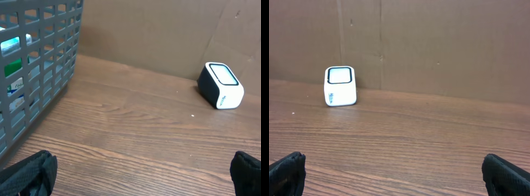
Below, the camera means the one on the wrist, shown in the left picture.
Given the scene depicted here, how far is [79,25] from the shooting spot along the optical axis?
331 millimetres

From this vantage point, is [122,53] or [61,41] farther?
[122,53]

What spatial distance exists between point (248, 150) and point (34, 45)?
0.422 metres

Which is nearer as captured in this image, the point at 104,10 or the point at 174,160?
the point at 174,160

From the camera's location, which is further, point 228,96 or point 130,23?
point 130,23

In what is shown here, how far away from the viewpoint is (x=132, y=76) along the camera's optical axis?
0.547 meters

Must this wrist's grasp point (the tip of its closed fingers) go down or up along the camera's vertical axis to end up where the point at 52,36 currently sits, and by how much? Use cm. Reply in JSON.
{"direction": "up", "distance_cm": 11.7}

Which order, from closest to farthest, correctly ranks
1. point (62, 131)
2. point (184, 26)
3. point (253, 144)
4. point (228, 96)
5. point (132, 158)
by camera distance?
point (132, 158), point (62, 131), point (253, 144), point (228, 96), point (184, 26)

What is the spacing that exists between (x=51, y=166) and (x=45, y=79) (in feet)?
0.739

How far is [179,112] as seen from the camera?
42.4cm

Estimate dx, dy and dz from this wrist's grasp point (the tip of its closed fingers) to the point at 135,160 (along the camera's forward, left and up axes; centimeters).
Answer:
(19.2, -0.5, -6.8)

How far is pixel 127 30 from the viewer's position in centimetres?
56.8

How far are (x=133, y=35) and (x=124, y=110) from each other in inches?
11.41

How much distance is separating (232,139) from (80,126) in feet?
1.054

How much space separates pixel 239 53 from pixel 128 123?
44.3 centimetres

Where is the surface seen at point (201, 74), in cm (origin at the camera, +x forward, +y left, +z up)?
(51.6, -21.1, 6.9)

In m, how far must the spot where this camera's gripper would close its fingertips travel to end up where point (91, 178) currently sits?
0.183

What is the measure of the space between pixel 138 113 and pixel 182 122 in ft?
0.330

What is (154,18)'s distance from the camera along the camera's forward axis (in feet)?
1.757

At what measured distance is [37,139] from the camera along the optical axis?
0.290 m

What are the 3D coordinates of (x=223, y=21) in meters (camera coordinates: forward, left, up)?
(0.509, -0.274, 0.226)

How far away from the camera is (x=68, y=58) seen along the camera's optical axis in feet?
1.095

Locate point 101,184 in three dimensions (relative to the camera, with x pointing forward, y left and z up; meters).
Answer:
(0.246, 0.040, -0.120)

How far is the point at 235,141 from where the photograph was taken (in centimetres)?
37.1

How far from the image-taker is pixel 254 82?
1.926 ft

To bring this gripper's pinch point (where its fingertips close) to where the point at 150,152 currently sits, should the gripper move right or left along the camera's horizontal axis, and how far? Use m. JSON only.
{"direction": "right", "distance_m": 0.032}

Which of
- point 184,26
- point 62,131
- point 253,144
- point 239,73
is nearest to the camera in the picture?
point 62,131
